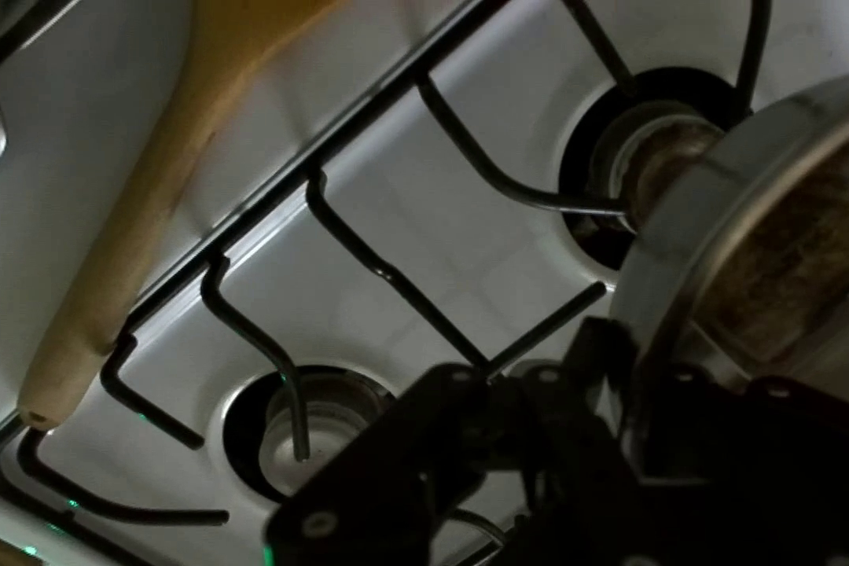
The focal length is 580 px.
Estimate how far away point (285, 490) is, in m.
0.310
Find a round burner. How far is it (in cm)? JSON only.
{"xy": [643, 136], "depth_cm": 25.6}
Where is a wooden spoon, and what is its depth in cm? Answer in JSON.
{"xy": [241, 30], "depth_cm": 19.1}
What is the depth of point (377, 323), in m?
0.290
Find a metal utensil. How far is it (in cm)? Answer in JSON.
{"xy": [17, 32], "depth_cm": 18.8}
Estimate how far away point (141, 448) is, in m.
0.301
